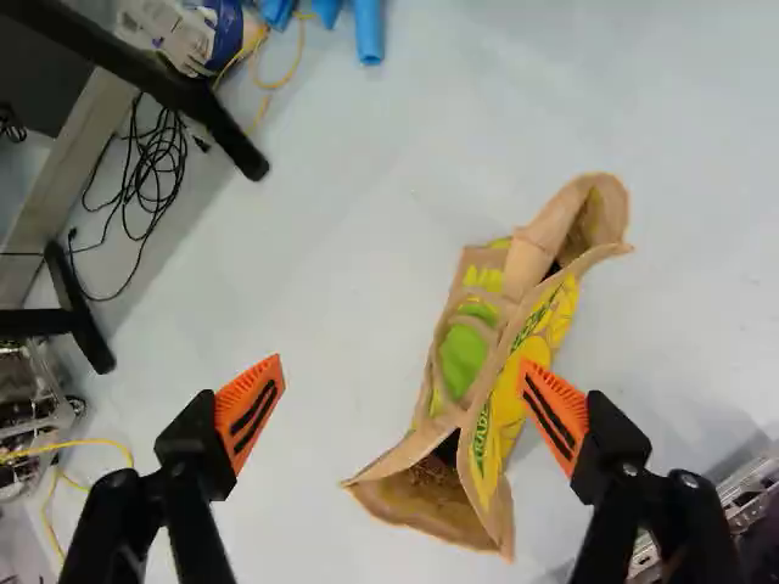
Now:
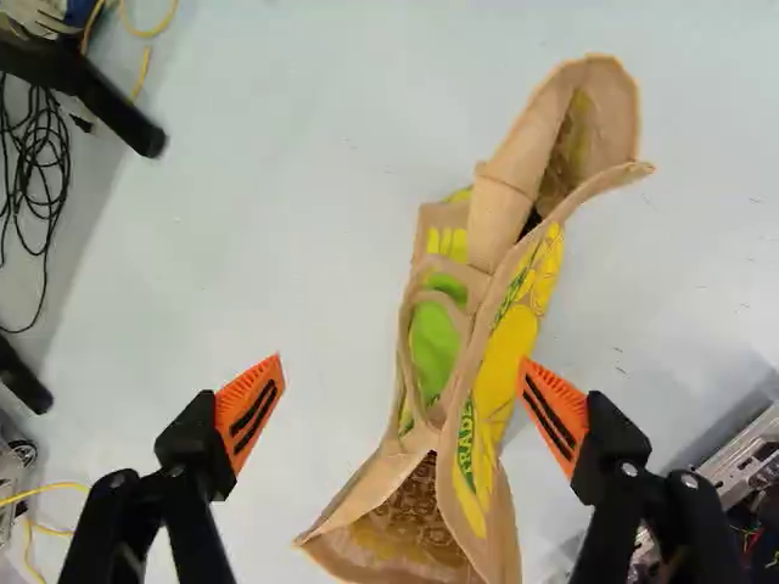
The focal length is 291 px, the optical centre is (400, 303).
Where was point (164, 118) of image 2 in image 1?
[271, 152]
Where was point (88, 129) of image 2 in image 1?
[205, 149]
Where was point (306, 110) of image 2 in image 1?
[384, 162]
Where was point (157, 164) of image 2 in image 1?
[257, 186]
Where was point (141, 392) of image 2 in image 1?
[197, 367]
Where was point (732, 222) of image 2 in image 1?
[728, 296]
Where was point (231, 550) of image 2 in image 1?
[242, 528]
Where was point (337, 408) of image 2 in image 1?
[365, 407]
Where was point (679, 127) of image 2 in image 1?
[686, 213]
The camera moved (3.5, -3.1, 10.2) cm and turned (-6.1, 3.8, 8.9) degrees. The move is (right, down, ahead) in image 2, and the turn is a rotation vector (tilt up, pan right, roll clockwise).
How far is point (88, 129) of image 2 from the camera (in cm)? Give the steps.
In image 1: (205, 149)
Lens distortion: too large to triangulate
Estimated depth ≈ 63.7 cm
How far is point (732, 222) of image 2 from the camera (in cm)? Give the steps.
In image 1: (728, 296)
Lens distortion: too large to triangulate
Estimated depth ≈ 41.0 cm
